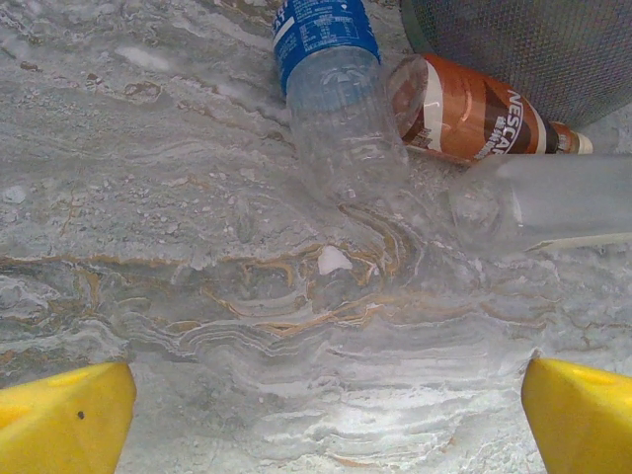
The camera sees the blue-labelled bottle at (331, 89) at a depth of 21.3cm.
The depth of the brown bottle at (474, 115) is 23.3cm.
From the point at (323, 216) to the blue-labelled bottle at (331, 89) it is 7.7cm.
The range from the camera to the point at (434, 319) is 24.7cm.
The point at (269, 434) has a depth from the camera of 20.3cm.
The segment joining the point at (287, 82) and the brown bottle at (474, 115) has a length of 11.4cm.
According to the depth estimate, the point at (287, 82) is 23.2cm from the camera.
